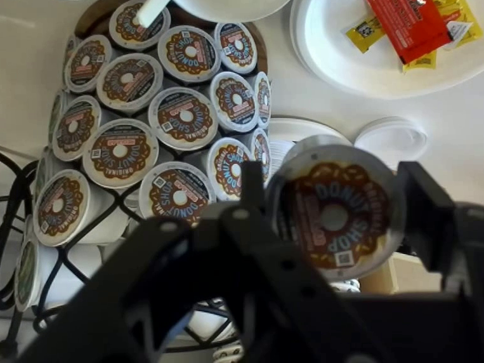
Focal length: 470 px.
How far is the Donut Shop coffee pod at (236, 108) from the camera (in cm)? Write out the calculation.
Physical span ~ 5.0 cm
Edges: (224, 72), (244, 132)
Span in the image = sqrt((244 - 224)**2 + (132 - 72)**2) = 63 px
Distance from the camera = focal length * physical span / span in the image = 470 * 5.0 / 63 = 37.3 cm
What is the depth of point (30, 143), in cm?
59.5
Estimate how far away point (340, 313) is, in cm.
7.9
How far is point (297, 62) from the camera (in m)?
0.48
